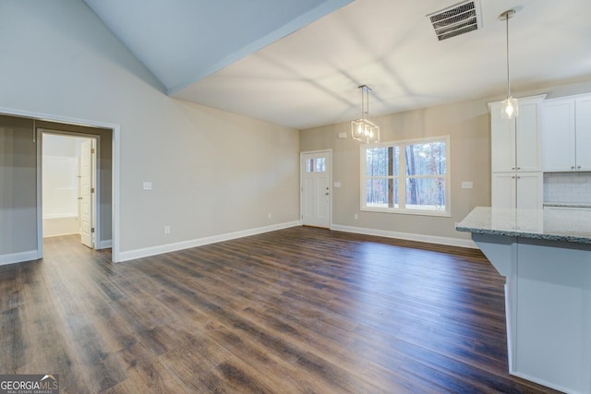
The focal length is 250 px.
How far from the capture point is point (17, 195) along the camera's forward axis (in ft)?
12.4

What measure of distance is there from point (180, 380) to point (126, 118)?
3798 millimetres

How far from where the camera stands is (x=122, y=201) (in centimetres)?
380

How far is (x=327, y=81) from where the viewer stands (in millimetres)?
3723

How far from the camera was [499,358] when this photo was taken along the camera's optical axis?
1.65m

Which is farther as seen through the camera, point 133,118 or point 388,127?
point 388,127

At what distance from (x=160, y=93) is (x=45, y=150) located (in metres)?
4.47

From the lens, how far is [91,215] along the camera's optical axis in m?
4.72

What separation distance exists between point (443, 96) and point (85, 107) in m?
5.56

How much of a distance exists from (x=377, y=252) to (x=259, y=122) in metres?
3.92

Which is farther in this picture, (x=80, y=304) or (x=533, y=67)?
(x=533, y=67)

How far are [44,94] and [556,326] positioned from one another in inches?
210

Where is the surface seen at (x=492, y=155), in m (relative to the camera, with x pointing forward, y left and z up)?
(3.95, -3.13, 0.66)

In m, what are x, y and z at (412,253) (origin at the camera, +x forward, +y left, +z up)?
(4.09, -1.92, -0.93)

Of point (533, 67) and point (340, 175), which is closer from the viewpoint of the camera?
point (533, 67)

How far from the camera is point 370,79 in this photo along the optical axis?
143 inches

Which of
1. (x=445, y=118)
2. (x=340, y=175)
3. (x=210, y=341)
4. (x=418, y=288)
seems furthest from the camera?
(x=340, y=175)

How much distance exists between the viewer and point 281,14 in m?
2.51

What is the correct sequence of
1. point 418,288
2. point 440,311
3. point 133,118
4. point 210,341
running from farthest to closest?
point 133,118, point 418,288, point 440,311, point 210,341

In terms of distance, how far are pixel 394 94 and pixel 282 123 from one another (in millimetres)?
2838

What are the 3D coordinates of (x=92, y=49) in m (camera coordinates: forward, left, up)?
(3.51, 2.86, 2.09)

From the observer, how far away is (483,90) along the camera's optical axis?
4012 millimetres

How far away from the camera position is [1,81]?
2887 millimetres
